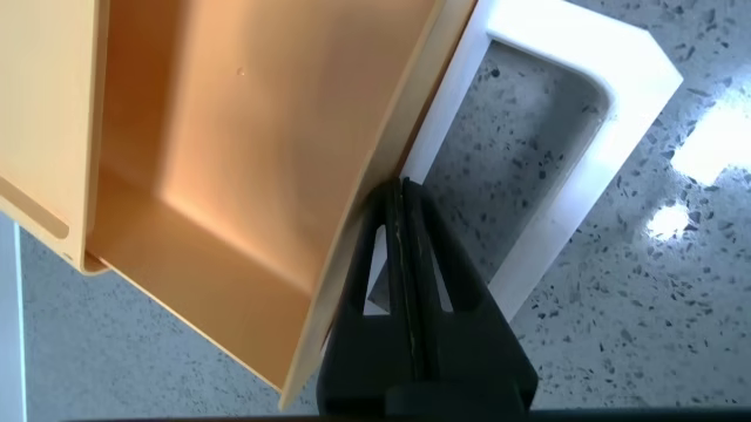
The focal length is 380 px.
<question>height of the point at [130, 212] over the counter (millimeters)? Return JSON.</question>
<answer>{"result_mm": 36}</answer>
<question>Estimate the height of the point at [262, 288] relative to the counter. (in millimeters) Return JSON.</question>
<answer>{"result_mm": 26}</answer>
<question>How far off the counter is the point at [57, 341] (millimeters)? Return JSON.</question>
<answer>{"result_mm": 0}</answer>
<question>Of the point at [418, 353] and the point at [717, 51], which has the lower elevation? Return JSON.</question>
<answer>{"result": "point at [717, 51]"}</answer>
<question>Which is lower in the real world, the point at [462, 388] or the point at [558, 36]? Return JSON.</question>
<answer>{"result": "point at [558, 36]"}</answer>
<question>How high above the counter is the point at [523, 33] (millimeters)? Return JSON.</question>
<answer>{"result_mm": 21}</answer>
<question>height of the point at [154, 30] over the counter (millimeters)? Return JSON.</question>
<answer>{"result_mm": 19}</answer>
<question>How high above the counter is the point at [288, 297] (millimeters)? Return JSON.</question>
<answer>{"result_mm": 21}</answer>
